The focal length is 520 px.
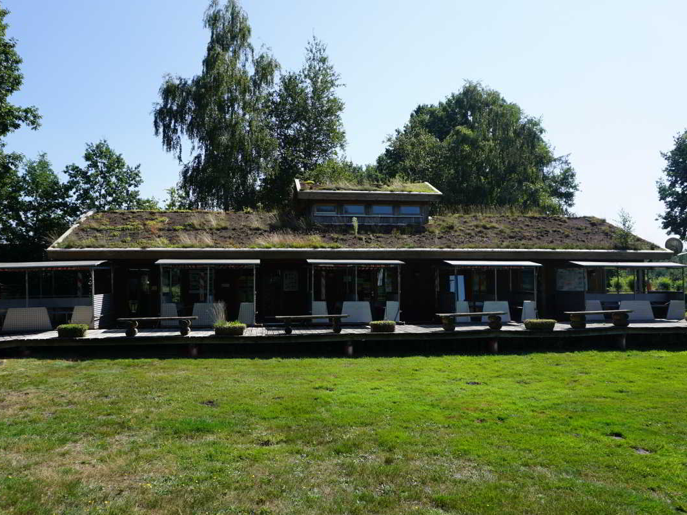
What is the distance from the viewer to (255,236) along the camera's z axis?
1728 centimetres

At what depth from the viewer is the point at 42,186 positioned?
2974cm

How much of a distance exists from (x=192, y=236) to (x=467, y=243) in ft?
29.8

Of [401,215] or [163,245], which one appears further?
[401,215]

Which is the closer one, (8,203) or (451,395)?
(451,395)

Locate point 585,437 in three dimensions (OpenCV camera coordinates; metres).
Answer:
(3.21, 2.40, 6.99)

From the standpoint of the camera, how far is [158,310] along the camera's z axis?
1600 centimetres

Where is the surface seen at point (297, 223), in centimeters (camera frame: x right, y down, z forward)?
(-170, -125, 1908)

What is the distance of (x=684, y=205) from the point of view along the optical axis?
4235 cm

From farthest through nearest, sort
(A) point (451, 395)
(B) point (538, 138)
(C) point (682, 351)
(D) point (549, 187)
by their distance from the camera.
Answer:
1. (D) point (549, 187)
2. (B) point (538, 138)
3. (C) point (682, 351)
4. (A) point (451, 395)

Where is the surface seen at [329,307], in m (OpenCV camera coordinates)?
(-0.45, 1.61, 16.78)

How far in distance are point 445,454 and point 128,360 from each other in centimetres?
855

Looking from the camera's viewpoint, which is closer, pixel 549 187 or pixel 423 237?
pixel 423 237

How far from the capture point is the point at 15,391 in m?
9.06

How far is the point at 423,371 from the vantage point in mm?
11418

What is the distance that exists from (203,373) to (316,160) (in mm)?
26957

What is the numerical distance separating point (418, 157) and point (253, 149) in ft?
45.1

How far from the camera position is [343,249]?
53.1 ft

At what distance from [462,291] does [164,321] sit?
949cm

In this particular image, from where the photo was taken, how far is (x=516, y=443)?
265 inches

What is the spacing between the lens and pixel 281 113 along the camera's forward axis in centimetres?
3569

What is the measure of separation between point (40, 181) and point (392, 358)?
26216mm

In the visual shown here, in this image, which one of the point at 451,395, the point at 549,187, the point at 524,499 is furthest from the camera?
the point at 549,187
